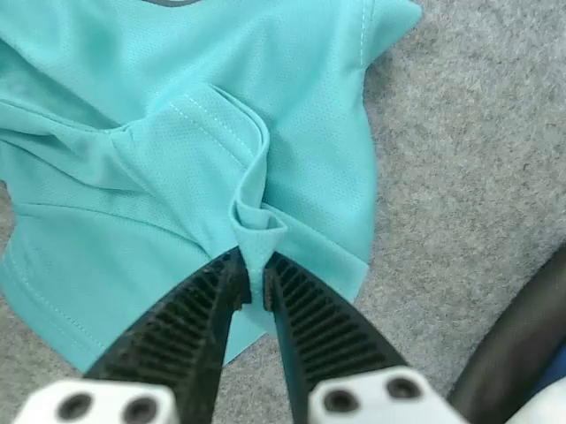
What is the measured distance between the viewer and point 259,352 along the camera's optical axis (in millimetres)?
203

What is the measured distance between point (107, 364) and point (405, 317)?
6.34 inches

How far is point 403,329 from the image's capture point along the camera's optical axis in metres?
0.21

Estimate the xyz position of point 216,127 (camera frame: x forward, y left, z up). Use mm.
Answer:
(164, 25, 32)

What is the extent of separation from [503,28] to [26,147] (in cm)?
21.6

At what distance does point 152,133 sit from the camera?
16.3cm

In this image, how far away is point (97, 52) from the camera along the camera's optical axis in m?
0.17

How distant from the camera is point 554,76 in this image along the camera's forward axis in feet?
0.62

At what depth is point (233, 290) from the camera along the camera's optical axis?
11.9 cm

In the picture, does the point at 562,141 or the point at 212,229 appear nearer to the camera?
the point at 212,229

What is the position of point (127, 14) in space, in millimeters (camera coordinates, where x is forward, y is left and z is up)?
(164, 61, 78)

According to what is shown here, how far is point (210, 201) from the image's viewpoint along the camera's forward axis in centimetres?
16.8

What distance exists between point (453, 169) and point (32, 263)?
19.8 cm

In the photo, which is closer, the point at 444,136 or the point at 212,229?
the point at 212,229

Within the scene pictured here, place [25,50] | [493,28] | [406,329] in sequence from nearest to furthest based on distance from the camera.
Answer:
1. [25,50]
2. [493,28]
3. [406,329]

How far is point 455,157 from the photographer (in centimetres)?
19.4

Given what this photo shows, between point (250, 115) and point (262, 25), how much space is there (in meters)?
0.04

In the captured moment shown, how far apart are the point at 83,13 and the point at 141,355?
141 mm

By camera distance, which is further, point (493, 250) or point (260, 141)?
point (493, 250)

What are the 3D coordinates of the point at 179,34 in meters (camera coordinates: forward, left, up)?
(0.165, 0.040, 0.071)

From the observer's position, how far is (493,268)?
20.6 centimetres

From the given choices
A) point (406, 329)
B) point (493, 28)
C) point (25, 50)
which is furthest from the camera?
point (406, 329)

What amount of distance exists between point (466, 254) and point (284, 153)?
10.9 centimetres
